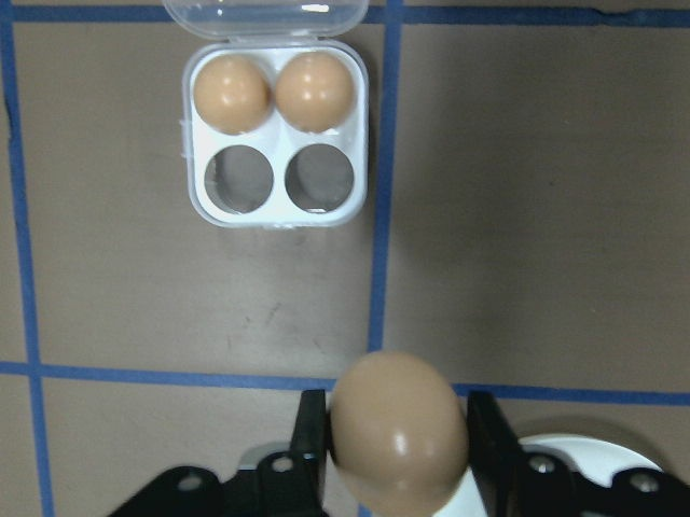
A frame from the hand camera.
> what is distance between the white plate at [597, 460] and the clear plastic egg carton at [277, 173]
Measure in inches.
11.1 inches
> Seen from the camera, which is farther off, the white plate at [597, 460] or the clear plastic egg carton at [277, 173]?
the white plate
